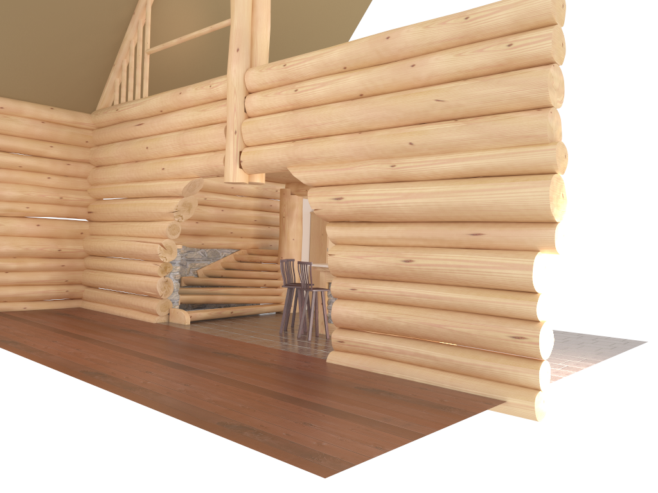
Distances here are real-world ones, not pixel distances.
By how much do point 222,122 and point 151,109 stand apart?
2173mm

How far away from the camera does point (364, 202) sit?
751 cm

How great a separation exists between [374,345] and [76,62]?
29.7 feet

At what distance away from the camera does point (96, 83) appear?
12542mm

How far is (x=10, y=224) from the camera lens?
1180cm

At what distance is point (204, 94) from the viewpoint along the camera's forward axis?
33.2 feet

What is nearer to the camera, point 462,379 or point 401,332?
point 462,379

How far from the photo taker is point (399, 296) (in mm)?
7198

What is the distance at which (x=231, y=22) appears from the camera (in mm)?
9484

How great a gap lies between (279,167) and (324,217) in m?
1.30

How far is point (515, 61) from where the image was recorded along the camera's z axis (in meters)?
6.37

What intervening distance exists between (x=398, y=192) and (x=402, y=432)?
3.22 metres

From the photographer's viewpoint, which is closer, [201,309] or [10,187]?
[10,187]

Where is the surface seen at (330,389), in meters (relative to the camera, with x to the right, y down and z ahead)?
(0.02, 1.60, 6.36)

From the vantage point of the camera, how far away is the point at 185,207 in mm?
10862

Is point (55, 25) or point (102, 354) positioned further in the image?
point (55, 25)

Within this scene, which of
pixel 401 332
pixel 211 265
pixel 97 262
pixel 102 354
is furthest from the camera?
pixel 211 265

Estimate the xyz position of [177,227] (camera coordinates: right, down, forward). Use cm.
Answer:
(-292, -37, 1101)

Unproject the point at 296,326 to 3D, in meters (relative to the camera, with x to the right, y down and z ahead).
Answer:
(-0.63, 1.56, 11.15)

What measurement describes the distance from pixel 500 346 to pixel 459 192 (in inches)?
71.4

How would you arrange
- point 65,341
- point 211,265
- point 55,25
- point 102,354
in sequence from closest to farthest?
point 102,354 < point 65,341 < point 55,25 < point 211,265

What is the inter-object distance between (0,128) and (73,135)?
145 centimetres

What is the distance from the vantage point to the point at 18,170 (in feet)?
39.0
